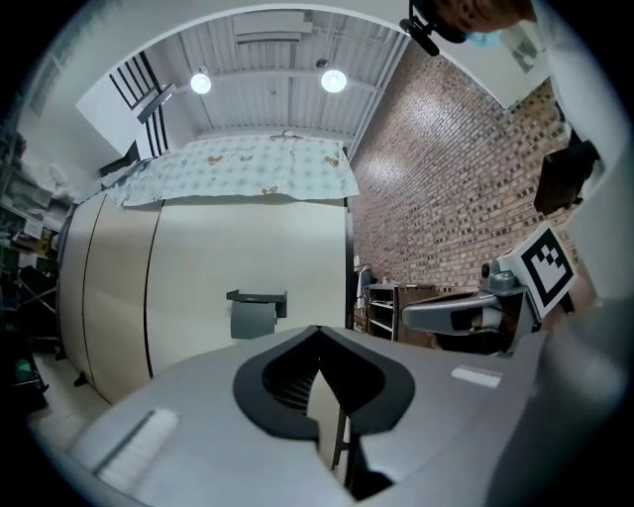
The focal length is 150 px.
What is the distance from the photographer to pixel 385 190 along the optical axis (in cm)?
249.6

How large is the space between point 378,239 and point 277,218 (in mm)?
2612

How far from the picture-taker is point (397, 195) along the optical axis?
2.19 metres

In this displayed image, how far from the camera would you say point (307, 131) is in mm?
3378

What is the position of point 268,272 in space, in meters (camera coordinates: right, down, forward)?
(-0.152, 0.067, 0.459)

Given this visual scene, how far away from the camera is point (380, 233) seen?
8.782ft

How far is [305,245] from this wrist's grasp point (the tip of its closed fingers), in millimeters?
395

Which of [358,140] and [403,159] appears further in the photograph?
[358,140]

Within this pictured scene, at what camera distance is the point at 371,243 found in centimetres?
298.1

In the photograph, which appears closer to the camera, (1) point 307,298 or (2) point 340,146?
(1) point 307,298

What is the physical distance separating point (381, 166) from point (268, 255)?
306.8 centimetres

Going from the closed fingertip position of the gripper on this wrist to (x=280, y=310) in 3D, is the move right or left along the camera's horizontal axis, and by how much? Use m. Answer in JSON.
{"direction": "left", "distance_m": 0.119}

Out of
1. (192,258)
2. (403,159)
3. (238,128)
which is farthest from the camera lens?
(238,128)

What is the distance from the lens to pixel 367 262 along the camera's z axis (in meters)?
3.16

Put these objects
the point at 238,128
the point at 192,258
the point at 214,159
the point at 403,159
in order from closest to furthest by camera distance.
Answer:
the point at 192,258, the point at 214,159, the point at 403,159, the point at 238,128

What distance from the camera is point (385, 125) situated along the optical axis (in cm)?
231.3

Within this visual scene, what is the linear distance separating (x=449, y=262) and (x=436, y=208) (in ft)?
2.20

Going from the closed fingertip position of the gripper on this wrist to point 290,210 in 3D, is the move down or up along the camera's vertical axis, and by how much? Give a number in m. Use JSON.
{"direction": "up", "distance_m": 0.200}

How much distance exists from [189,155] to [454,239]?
7.309 ft

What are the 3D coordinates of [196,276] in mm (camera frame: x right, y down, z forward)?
(-404, 84, 421)

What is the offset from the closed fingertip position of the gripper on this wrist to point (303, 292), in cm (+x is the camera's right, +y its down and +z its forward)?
(-4.9, 7.6, 35.2)

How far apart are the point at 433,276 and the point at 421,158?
5.253 ft

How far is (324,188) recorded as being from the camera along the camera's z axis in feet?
1.74

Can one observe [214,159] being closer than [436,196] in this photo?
Yes

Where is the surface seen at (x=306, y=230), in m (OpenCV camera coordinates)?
(-0.035, -0.074, 0.506)

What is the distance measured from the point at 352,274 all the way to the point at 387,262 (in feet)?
7.36

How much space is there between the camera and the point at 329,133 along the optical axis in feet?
11.45
